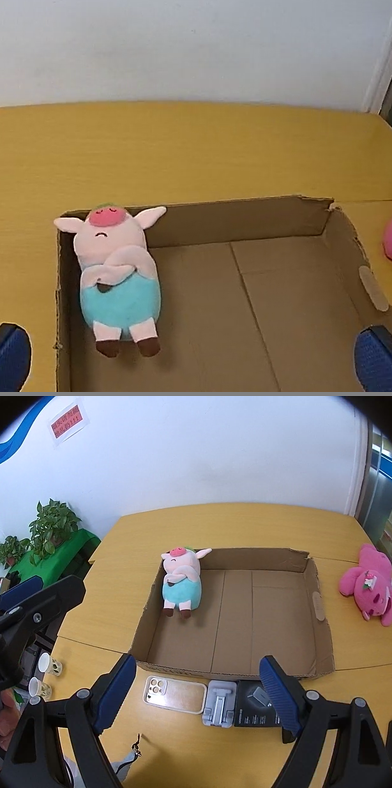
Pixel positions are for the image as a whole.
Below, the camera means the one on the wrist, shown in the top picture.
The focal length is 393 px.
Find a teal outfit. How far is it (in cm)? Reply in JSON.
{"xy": [122, 302], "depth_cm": 42.3}
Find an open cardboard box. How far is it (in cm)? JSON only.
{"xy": [375, 290], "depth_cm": 50.6}
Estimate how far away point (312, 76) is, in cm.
100.5
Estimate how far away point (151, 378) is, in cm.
44.3
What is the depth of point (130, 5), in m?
0.781
